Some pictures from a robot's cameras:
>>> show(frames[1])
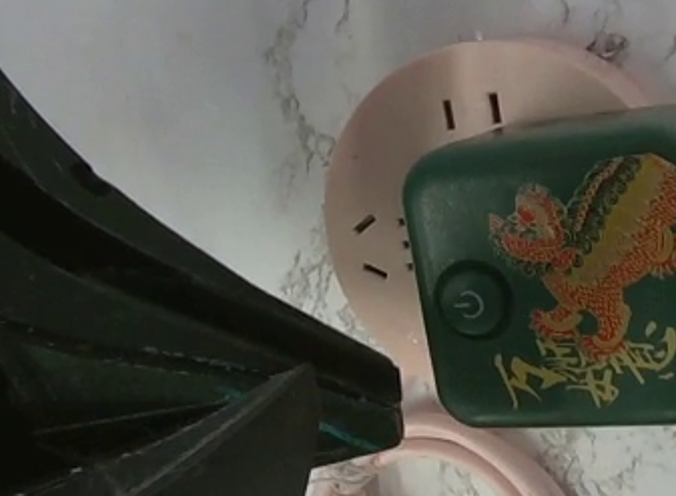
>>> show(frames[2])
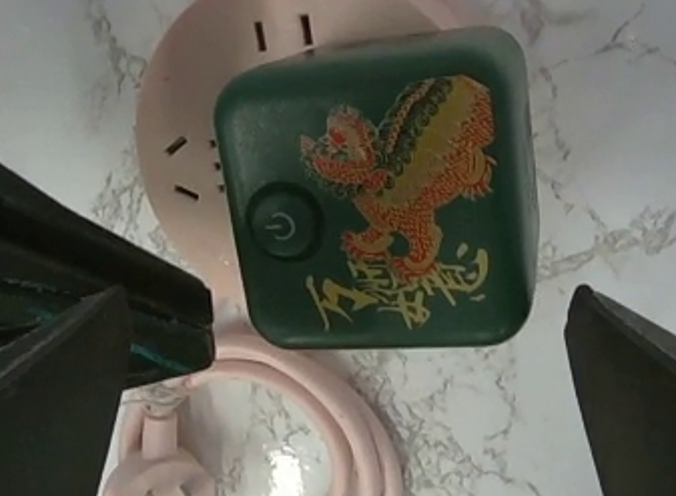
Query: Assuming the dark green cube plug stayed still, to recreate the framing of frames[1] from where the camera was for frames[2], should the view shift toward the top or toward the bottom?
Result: toward the top
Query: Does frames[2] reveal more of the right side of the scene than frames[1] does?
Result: yes
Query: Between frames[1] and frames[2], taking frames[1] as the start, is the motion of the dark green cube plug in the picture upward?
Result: yes
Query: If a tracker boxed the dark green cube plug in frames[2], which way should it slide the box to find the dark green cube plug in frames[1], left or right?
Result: right
